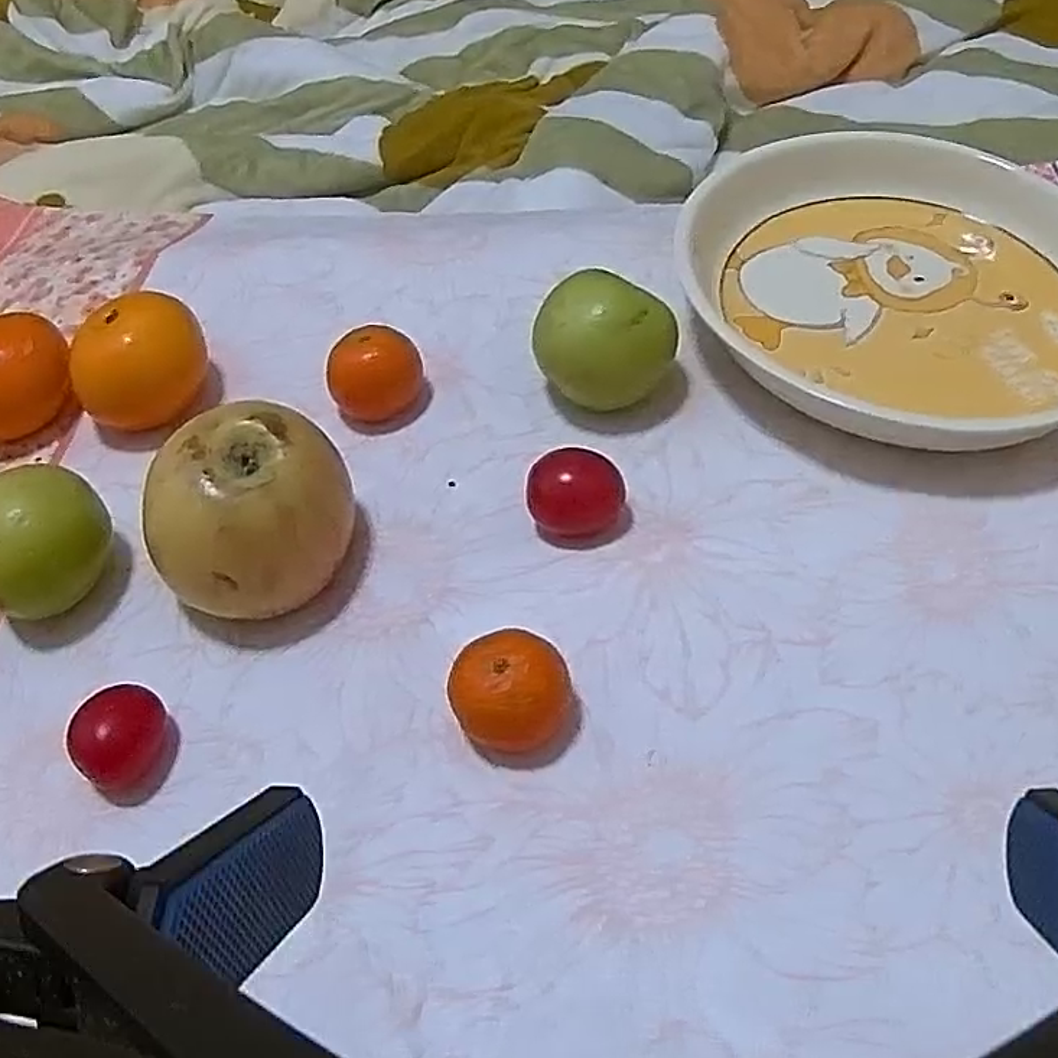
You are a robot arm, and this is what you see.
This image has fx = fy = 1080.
Tell me which of the cloth @ (388, 49) and the small red round cherry tomato @ (572, 485) is more distant from the lens. -> The cloth.
Width of the small red round cherry tomato @ (572, 485) please. Answer in centimetres. -> 3.3 centimeters
How far is the small red round cherry tomato @ (572, 485) from the cloth @ (388, 49), in centimetres? -> The distance is about 82.4 centimeters.
